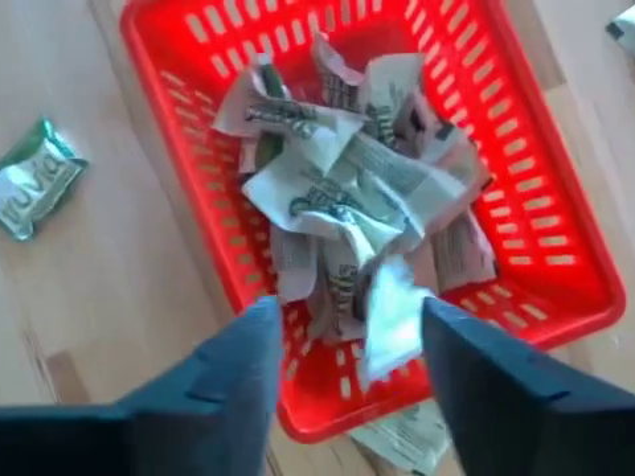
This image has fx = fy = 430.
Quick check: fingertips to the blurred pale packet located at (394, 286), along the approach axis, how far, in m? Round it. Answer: 0.04 meters
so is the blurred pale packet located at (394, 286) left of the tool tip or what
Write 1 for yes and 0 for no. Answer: 0
